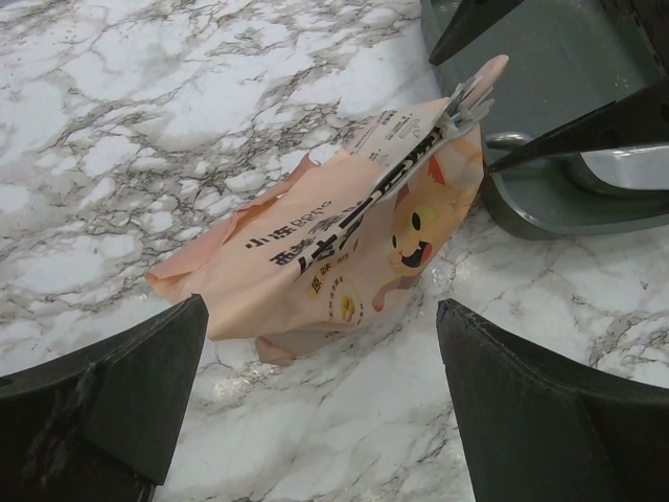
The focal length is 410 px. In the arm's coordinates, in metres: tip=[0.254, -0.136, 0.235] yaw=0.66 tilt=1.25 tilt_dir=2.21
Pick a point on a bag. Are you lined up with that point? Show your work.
Bag: at (328, 250)
Spot straight below the gripper: (322, 370)
Error right in the image ~ 0.003 m
Error up in the image ~ 0.043 m
Image right, in the arm's axes = (cos(yaw), sin(yaw)) = (cos(0.66), sin(0.66)) = (0.790, 0.613)
Image up, in the arm's axes = (-sin(yaw), cos(yaw)) = (-0.613, 0.790)
Move = error right * image right + error up * image up = 0.003 * (0.790, 0.613) + 0.043 * (-0.613, 0.790) = (-0.024, 0.036) m
Goal = tip + move = (0.254, -0.136) + (-0.024, 0.036) = (0.230, -0.100) m
Length of the move = sqrt((-0.024)**2 + 0.036**2) = 0.043 m
Lined up (within 0.02 m)? 0.043 >= 0.02, so no
